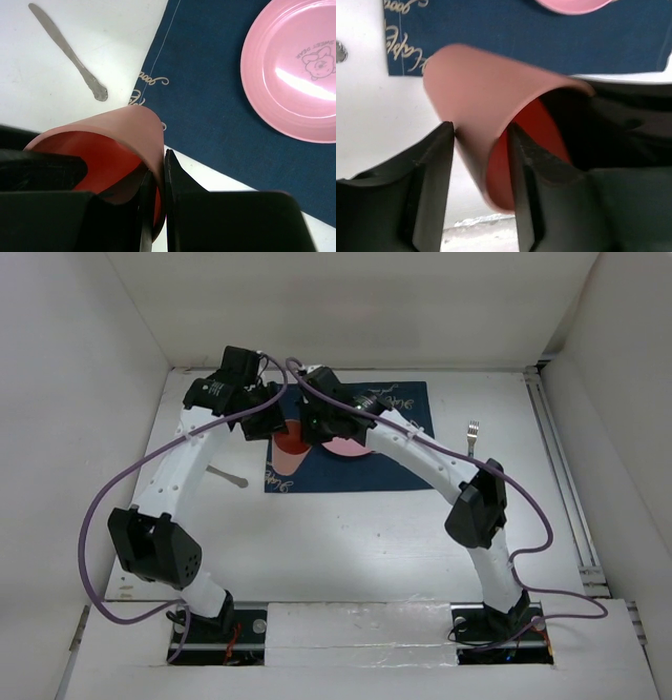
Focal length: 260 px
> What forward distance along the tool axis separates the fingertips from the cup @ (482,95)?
1 centimetre.
